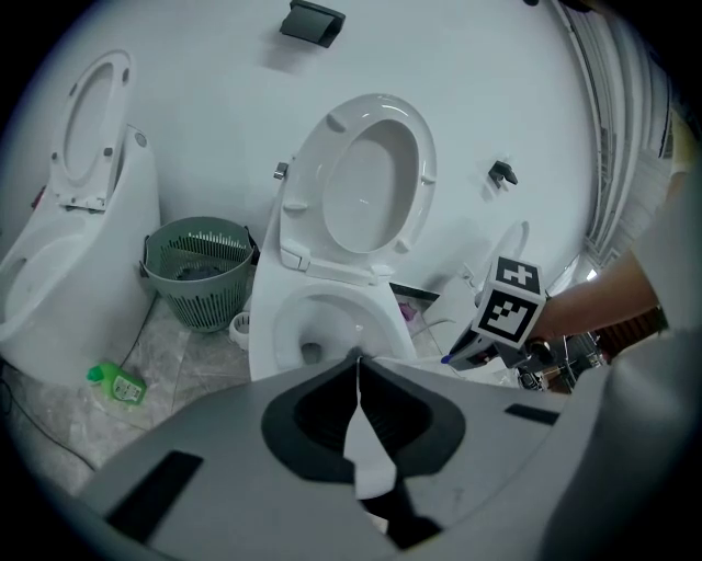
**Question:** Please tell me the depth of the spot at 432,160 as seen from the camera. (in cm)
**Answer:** Estimated at 34.6 centimeters.

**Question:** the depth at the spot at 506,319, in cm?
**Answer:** Roughly 13.9 centimeters from the viewpoint.

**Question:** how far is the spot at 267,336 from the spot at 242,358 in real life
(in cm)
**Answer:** It comes to 40.9 centimeters.

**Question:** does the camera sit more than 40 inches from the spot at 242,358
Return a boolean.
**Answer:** False

